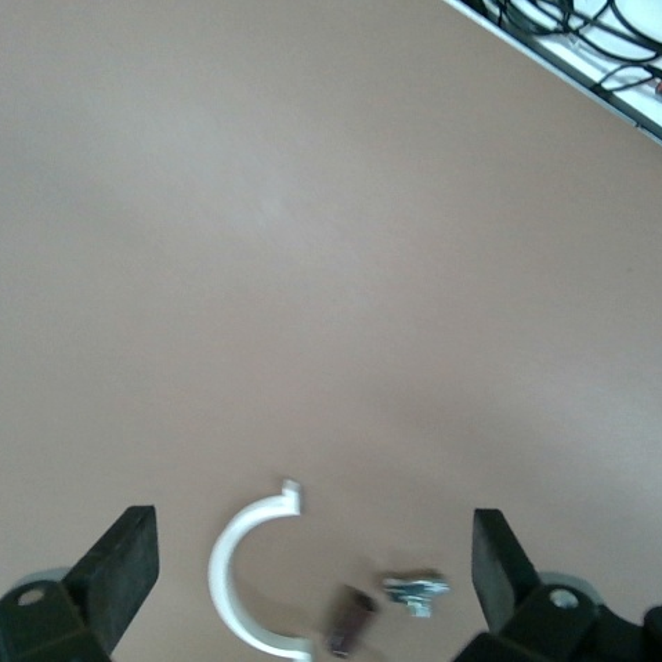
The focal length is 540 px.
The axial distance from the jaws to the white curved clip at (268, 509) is 37.3 centimetres.
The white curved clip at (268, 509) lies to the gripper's left.
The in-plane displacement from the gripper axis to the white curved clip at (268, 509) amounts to 7.2 centimetres to the left and 14.9 centimetres down.
